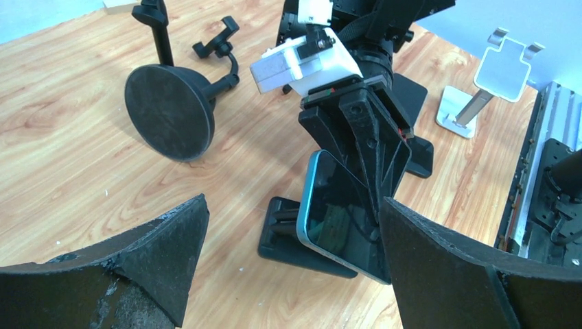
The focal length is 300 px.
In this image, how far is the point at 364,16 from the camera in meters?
0.259

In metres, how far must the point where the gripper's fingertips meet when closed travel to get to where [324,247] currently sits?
0.072

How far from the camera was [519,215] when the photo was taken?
424 mm

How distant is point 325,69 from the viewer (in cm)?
22.5

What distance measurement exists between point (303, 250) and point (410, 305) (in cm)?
21.9

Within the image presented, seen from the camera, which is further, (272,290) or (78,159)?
(78,159)

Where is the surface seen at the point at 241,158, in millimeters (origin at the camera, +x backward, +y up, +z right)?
(-388, 11, -71)

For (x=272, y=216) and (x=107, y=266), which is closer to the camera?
(x=107, y=266)

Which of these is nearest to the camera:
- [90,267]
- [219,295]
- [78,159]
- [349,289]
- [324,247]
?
[90,267]

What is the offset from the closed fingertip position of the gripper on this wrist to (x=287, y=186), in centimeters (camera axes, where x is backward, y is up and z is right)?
(-22.8, -0.7, -1.0)

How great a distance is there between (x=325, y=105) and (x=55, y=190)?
1.005 feet

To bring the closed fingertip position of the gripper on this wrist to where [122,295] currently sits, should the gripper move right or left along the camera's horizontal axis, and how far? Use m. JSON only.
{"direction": "left", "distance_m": 0.043}

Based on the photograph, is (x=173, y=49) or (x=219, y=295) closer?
(x=219, y=295)

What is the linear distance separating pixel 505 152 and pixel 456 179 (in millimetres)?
132

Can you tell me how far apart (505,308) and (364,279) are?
0.950 ft

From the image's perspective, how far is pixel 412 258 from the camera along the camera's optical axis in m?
0.108

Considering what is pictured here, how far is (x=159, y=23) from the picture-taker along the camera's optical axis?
0.290 m

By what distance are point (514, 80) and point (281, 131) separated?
33.0 cm

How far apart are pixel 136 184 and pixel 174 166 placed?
1.85 inches

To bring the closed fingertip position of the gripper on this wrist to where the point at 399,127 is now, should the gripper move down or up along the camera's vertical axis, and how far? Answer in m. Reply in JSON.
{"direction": "up", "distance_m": 0.056}

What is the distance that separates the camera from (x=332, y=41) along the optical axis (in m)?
0.209

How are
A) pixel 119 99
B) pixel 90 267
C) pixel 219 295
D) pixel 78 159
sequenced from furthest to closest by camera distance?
pixel 119 99
pixel 78 159
pixel 219 295
pixel 90 267

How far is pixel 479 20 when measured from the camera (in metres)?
0.654

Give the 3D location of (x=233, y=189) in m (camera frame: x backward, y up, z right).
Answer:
(-0.362, -0.027, -0.076)

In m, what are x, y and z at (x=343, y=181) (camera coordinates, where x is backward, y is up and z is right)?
(-0.237, -0.011, 0.038)

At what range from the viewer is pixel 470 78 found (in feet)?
1.930

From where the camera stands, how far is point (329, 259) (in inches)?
12.80
